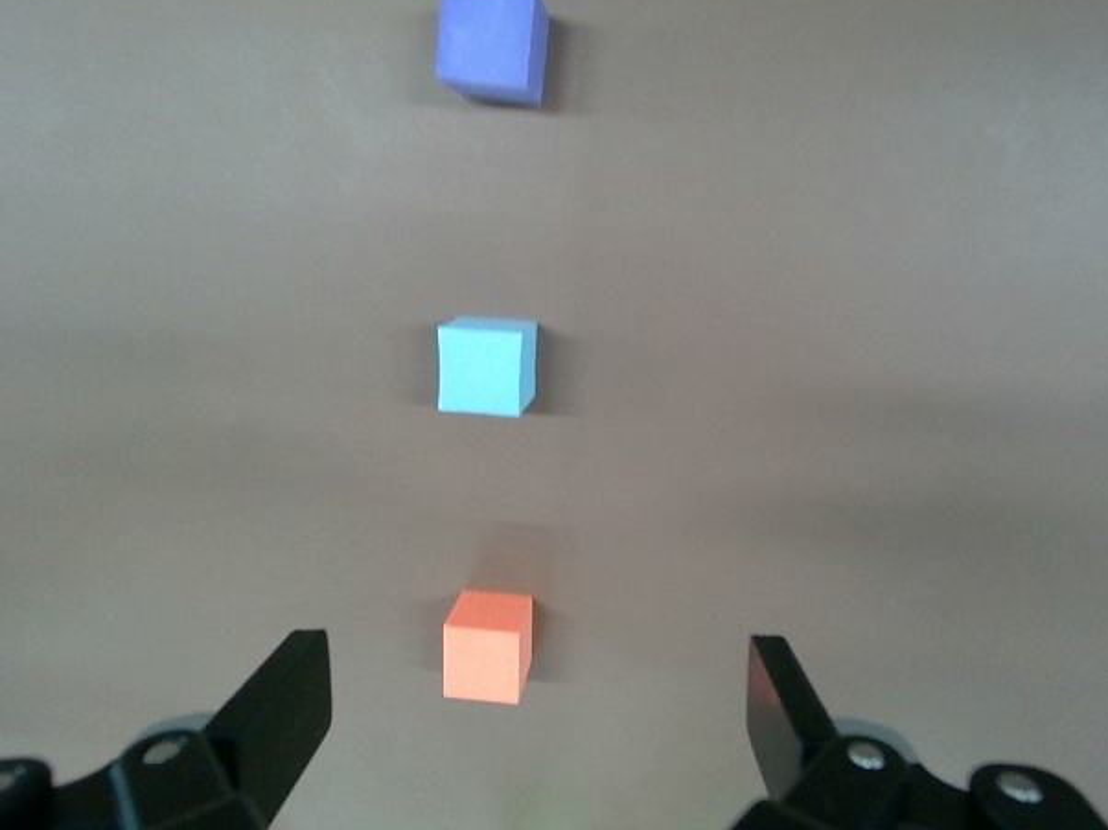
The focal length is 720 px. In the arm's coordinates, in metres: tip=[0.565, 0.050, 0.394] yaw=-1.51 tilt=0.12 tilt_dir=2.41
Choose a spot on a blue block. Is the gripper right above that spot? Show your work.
Blue block: pixel (492, 21)
Where the gripper would land: (619, 365)
Error right in the picture: about -0.076 m
Error up in the picture: about 0.231 m
Picture right, in the arm's axes = (cos(yaw), sin(yaw)) = (cos(-1.51), sin(-1.51)) = (0.061, -0.998)
Picture up, in the arm's axes = (-sin(yaw), cos(yaw)) = (0.998, 0.061)
Move = error right * picture right + error up * picture up = -0.076 * (0.061, -0.998) + 0.231 * (0.998, 0.061) = (0.226, 0.090) m
Target = tip + move = (0.565, 0.050) + (0.226, 0.090) = (0.791, 0.140) m
Length of the move = sqrt(0.226^2 + 0.090^2) = 0.243 m
Lined up (within 0.02 m)? 0.243 >= 0.02, so no
